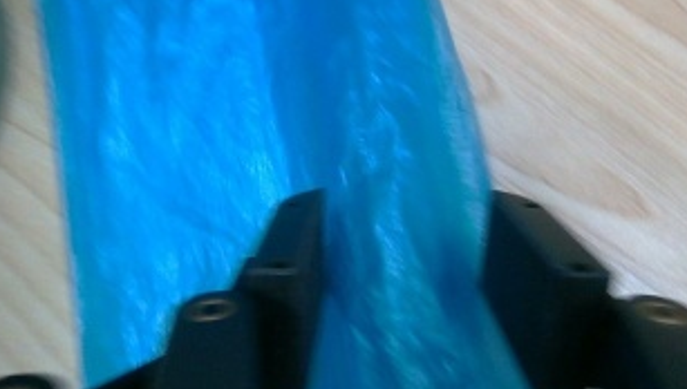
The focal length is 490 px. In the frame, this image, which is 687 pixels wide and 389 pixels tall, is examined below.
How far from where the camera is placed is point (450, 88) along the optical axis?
0.114m

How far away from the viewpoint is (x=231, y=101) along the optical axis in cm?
11.5

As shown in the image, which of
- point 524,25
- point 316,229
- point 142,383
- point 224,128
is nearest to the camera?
point 142,383

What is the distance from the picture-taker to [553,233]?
0.079 m

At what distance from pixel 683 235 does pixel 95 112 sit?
14.8 cm

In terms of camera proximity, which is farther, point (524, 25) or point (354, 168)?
point (524, 25)

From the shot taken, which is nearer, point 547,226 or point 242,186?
point 547,226

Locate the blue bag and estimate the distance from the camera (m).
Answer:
[253, 133], 0.112 m

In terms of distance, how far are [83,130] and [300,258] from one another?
6.7 centimetres

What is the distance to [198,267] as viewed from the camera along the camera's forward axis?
0.325ft

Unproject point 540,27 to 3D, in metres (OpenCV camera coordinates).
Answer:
(0.058, -0.049, 0.142)

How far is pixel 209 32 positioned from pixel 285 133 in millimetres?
35

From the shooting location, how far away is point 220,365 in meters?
0.058

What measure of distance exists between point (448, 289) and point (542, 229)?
2.4cm

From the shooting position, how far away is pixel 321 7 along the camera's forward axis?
117 mm

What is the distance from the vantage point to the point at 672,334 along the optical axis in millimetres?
61

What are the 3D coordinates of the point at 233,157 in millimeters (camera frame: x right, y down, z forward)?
(-24, -8, 109)

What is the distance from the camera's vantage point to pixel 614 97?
13.5 centimetres
